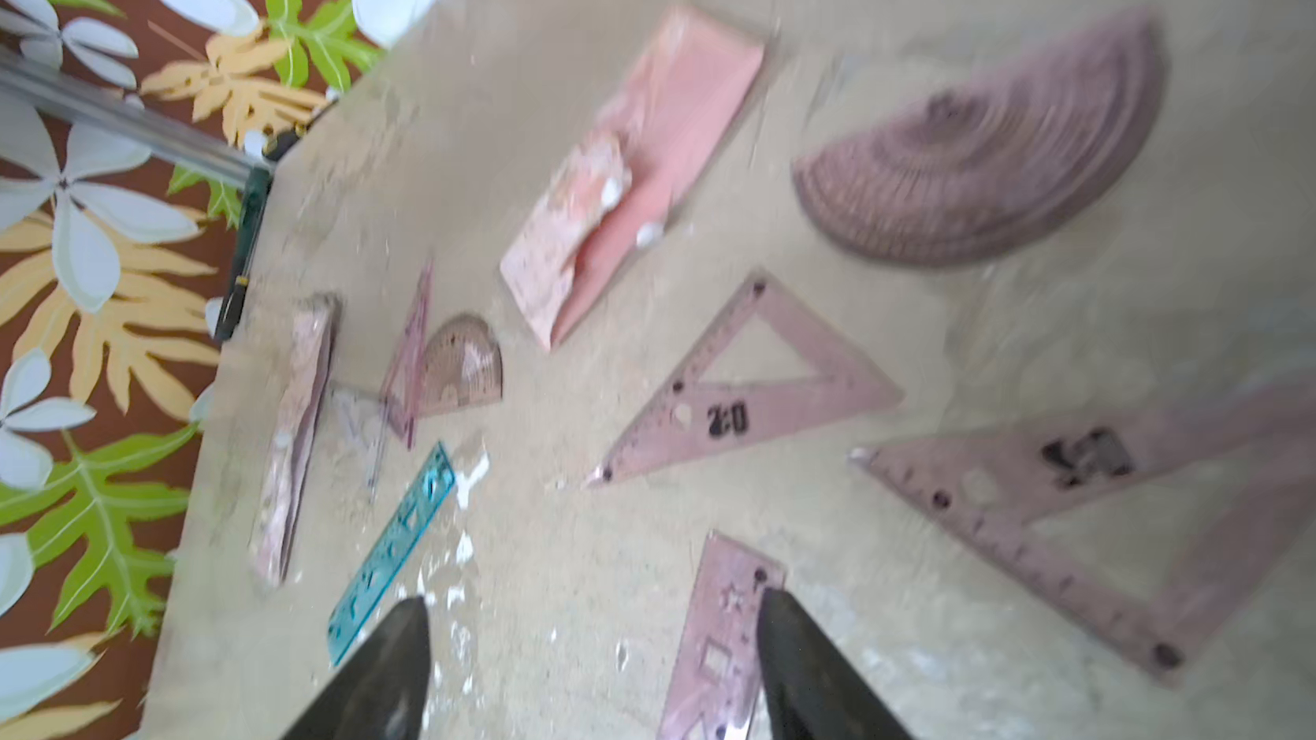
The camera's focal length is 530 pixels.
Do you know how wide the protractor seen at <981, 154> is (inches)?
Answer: approx. 2 inches
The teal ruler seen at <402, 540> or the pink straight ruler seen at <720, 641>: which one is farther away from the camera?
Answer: the teal ruler
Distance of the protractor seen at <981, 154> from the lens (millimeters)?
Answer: approx. 165 millimeters
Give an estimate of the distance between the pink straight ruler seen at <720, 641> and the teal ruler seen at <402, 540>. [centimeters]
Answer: approx. 21 centimeters
